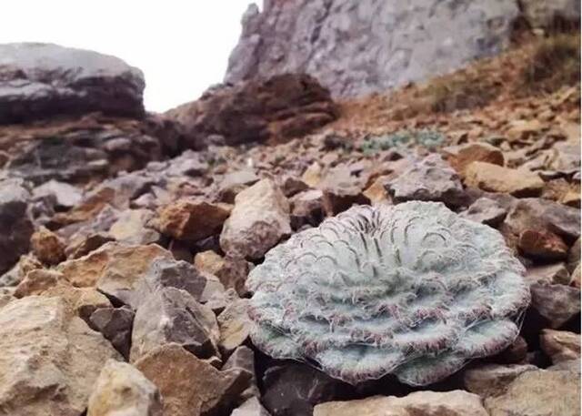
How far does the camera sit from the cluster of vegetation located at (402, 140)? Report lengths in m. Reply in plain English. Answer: 2.62 m.
